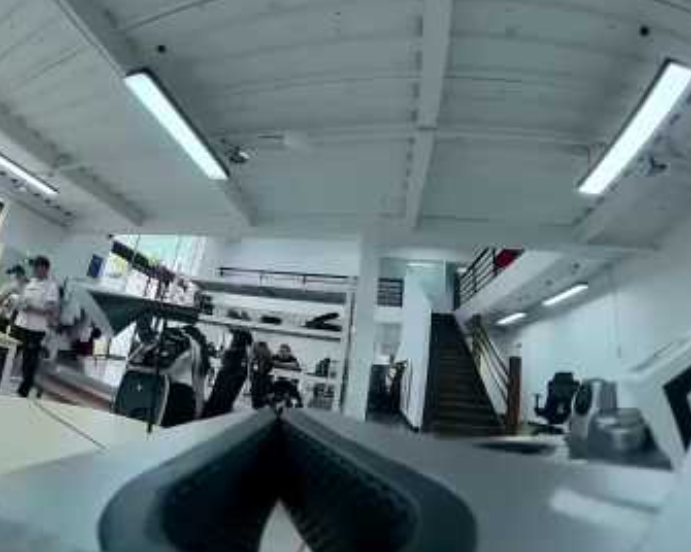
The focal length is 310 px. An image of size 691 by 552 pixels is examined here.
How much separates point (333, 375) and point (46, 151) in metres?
3.329

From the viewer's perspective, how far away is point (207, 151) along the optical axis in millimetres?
1712

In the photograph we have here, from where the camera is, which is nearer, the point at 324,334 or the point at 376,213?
the point at 324,334

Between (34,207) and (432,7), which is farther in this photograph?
(34,207)

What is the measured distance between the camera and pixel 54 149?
75.87 inches

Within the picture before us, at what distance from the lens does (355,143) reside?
2.077 metres

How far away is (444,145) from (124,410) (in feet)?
8.141

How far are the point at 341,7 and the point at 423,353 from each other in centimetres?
397.6

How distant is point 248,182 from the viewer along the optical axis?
2.567 metres

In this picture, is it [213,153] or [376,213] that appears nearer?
[213,153]

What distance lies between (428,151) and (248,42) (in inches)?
48.10

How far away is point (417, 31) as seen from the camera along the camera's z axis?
126.9 centimetres

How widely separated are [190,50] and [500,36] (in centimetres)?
159.0

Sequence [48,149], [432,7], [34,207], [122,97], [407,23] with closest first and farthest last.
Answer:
[432,7] → [407,23] → [122,97] → [48,149] → [34,207]

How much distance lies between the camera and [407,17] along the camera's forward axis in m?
1.196

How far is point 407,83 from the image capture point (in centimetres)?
157.2

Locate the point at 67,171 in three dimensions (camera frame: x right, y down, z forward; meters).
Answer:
(-2.661, -1.008, 2.143)

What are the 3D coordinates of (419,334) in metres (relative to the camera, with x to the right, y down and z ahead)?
(1.051, 0.823, 4.477)

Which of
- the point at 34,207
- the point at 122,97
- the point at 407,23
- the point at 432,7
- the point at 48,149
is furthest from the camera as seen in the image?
the point at 34,207

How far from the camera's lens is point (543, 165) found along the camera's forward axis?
7.189ft

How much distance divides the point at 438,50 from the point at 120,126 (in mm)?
2197

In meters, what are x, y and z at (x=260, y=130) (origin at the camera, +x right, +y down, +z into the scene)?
(-0.547, -1.004, 1.939)

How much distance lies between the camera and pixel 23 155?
1.873m
